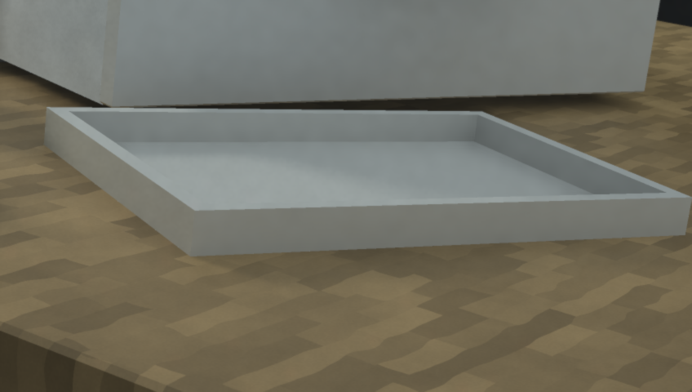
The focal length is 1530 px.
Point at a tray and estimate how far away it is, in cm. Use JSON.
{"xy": [350, 171], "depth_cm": 69.7}
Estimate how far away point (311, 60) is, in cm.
80.4
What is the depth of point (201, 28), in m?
0.755
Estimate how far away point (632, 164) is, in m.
0.803
